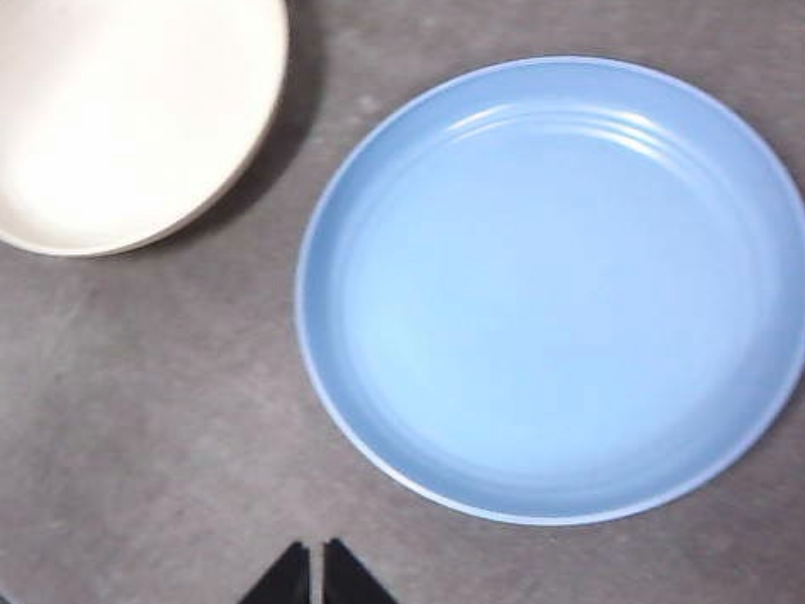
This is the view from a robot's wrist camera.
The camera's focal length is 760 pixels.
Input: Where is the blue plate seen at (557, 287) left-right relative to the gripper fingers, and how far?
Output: Just about 10.4 centimeters to the right.
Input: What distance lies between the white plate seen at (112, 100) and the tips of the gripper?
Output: That's about 36.9 centimeters.
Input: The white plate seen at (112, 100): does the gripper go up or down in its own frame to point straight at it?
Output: You'd move up.
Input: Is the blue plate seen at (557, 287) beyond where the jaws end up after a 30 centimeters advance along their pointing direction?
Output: no
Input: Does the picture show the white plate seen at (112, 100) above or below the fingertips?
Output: In the picture, the white plate seen at (112, 100) is above the fingertips.
